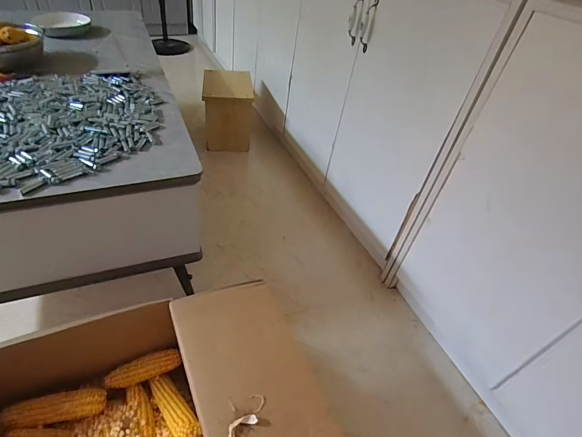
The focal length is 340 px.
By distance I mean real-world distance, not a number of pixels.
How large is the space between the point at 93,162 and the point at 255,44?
1353 millimetres

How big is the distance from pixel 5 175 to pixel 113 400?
51.3 centimetres

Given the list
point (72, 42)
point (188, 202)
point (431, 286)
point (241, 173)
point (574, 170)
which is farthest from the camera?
point (241, 173)

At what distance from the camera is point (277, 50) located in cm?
163.9

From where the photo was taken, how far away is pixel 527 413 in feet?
2.633

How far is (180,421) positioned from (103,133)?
2.072 ft

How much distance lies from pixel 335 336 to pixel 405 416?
0.253 metres

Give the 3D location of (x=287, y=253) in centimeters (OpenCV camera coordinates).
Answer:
(-1.8, 12.1, 119.7)

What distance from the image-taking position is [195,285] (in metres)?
1.018

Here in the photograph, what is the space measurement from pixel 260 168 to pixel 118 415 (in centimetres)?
116.2

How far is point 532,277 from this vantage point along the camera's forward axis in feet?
2.442

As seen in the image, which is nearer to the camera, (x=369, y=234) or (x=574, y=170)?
(x=574, y=170)

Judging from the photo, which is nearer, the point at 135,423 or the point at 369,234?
the point at 135,423

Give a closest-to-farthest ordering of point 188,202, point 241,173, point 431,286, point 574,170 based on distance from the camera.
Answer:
1. point 574,170
2. point 188,202
3. point 431,286
4. point 241,173

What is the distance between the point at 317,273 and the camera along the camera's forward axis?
3.791 ft

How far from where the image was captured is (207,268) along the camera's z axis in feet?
3.541

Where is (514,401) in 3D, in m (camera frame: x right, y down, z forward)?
(0.487, 0.404, 0.817)

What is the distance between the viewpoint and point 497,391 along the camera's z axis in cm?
84.4

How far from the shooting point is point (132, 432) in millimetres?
645

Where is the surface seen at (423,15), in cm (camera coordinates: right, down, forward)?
(32.7, -51.1, 90.6)

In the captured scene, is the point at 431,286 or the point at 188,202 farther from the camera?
the point at 431,286

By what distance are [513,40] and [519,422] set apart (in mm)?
794

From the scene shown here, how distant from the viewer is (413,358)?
39.42 inches
